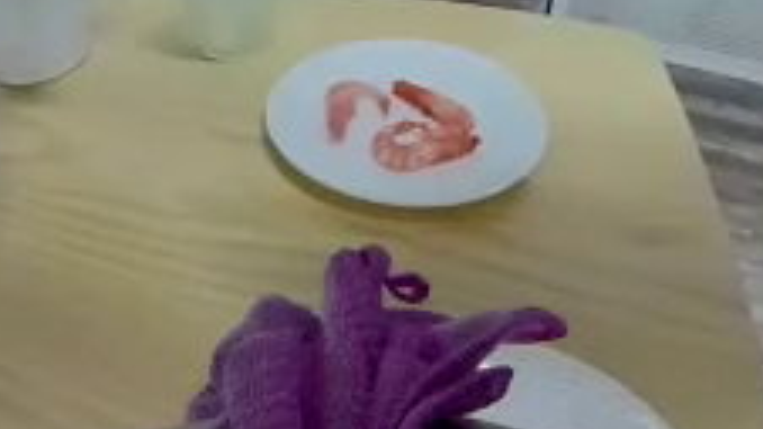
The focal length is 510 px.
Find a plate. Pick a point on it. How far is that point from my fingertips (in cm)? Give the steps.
Where the fingertips would meet: pixel (357, 401), depth ≈ 11.0 cm
Plate: pixel (454, 76), depth ≈ 29.7 cm
Forward = object depth - fingertip depth = 29.7 - 11.0 = 18.7 cm
Right of the fingertips ≈ 7.1 cm
Down from the fingertips ≈ -10.9 cm
Total distance = √(forward² + right² + down²) = √(18.7² + 7.1² + (-10.9)²) = 22.8 cm
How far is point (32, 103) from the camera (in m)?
0.309
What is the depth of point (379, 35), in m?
0.356
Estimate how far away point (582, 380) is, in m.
0.151
